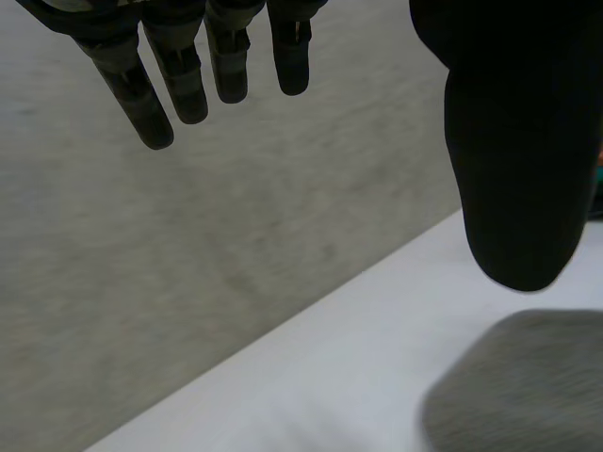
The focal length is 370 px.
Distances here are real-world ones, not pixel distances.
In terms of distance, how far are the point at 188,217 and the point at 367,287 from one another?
330 millimetres

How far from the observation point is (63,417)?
0.541 metres

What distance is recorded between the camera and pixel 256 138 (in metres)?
0.685

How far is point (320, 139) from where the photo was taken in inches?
28.92

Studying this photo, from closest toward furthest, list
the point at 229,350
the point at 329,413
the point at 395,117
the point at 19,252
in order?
1. the point at 329,413
2. the point at 19,252
3. the point at 229,350
4. the point at 395,117

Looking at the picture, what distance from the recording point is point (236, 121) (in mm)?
672

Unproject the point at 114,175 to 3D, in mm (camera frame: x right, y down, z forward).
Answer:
(-301, -86, 589)

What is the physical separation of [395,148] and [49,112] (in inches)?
25.06

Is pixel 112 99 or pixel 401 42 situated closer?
pixel 112 99

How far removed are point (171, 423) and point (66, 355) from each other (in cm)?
19.8

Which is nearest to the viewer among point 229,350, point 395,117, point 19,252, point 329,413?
point 329,413

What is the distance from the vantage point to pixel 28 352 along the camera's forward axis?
1.740 feet

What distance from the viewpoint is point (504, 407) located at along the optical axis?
0.867 feet

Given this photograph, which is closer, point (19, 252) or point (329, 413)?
point (329, 413)

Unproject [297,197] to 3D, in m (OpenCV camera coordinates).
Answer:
(-0.010, -0.061, 0.708)

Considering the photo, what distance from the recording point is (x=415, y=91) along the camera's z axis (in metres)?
0.836

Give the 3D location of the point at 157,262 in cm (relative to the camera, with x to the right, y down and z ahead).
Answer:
(-23.7, 5.4, 60.5)

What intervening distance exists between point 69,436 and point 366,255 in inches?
22.88

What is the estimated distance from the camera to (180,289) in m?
0.616

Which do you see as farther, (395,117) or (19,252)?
(395,117)

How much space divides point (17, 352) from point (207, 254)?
0.987 ft

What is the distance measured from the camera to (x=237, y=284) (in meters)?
0.653

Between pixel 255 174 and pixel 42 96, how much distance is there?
348 millimetres
